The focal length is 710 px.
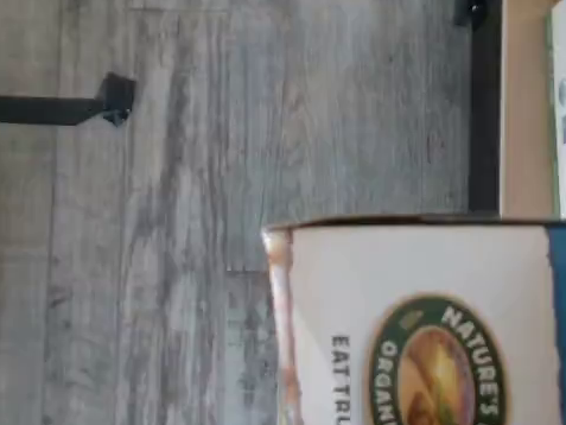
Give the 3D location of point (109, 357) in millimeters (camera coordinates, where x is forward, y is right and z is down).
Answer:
(471, -114, 95)

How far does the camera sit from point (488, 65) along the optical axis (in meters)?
0.440

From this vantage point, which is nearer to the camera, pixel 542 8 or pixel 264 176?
pixel 542 8

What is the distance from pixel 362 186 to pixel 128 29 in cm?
19.3

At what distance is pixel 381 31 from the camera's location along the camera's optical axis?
490 millimetres

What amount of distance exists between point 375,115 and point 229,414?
22.1cm

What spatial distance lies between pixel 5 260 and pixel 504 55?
13.40 inches

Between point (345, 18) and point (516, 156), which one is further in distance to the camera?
point (345, 18)

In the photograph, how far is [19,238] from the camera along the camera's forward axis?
0.479 m

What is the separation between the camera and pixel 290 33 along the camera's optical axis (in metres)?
0.489

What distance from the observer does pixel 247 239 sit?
1.565 feet

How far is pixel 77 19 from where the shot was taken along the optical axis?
0.491 meters

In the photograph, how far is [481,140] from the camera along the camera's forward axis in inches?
17.75

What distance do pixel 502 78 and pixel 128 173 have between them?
0.245 metres

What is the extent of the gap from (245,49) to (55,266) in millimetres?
194

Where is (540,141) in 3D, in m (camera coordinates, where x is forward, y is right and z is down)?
(0.403, 0.145, -0.040)

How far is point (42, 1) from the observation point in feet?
1.617

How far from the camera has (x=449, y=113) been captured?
1.595 ft

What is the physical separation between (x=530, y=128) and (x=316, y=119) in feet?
0.469

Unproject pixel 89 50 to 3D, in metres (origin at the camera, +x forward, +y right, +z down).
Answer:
(0.489, -0.132, -0.110)

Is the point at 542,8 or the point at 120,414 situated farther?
the point at 120,414
